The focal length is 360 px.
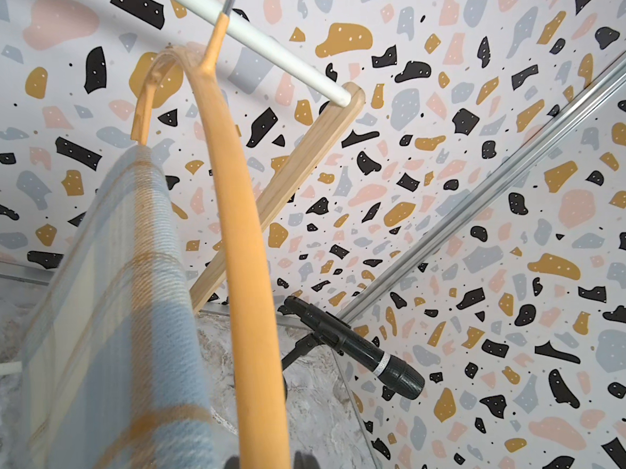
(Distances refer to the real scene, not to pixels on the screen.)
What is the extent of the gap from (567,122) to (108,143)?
29.59 inches

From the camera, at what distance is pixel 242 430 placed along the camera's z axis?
0.074 meters

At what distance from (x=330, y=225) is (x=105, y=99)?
0.414 metres

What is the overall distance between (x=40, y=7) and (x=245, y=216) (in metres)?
0.398

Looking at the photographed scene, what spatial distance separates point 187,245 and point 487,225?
58.5 centimetres

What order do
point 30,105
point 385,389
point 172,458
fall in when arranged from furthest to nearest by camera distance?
point 385,389
point 30,105
point 172,458

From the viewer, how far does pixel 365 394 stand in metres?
0.833

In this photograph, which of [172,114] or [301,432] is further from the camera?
[301,432]

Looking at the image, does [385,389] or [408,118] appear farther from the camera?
[385,389]

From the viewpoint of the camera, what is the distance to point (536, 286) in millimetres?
679

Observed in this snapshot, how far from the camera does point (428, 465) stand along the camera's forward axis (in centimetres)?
70.2

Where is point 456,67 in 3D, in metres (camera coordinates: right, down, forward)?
(0.201, -0.220, 0.566)

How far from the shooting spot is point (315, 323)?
0.536m

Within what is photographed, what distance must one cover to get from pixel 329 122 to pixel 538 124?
1.730 feet

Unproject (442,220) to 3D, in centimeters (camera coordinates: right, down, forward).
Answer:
(27.0, -2.3, 80.2)

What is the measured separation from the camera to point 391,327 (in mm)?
840

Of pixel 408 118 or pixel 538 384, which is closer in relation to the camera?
pixel 408 118

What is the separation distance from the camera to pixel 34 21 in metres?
0.341

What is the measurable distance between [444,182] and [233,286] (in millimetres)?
700

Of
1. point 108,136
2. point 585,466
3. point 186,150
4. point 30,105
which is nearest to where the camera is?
point 30,105

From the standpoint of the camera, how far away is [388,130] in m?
0.596

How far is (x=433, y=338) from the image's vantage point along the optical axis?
0.771m

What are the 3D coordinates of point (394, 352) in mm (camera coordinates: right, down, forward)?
(180, 256, 820)
